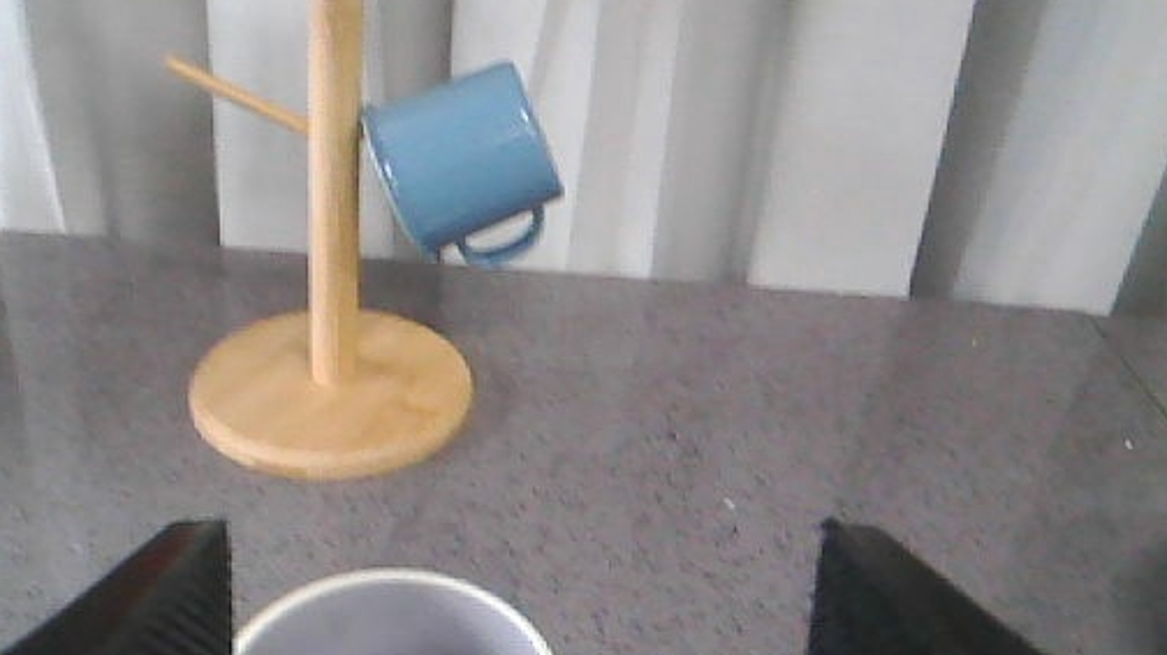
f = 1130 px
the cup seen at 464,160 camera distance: 46.1 centimeters
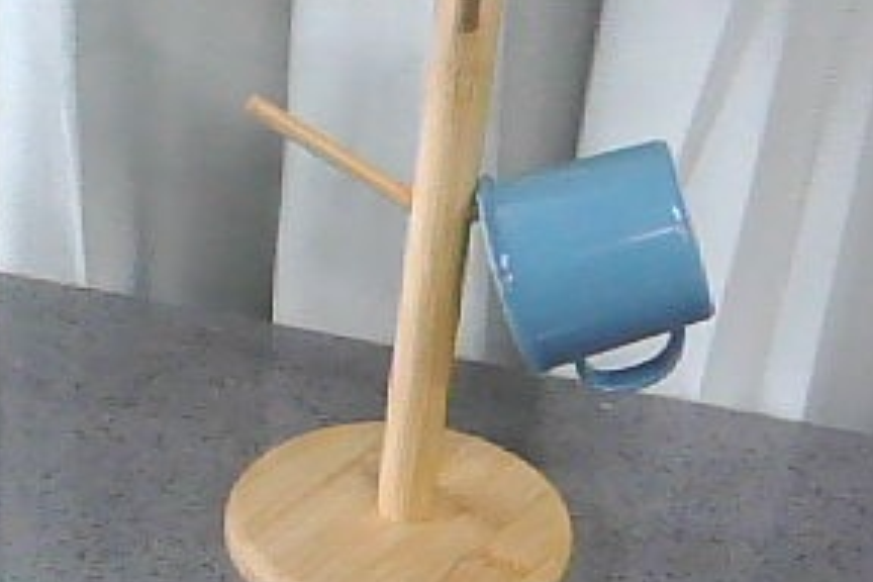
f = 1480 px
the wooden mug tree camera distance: 55.6 centimeters
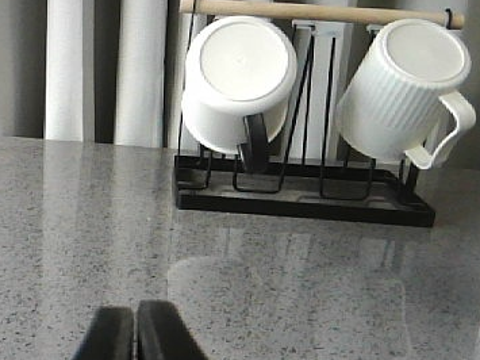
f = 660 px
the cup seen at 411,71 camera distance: 51.4 centimeters
